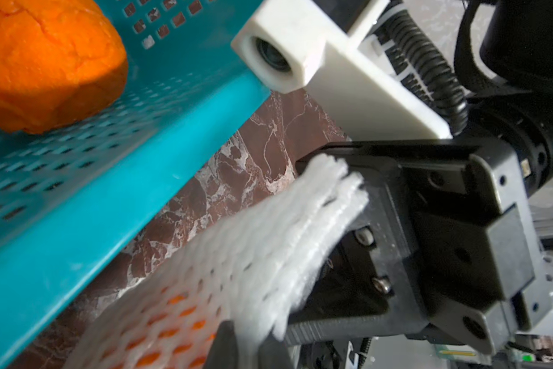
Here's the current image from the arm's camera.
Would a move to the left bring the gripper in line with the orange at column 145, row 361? yep
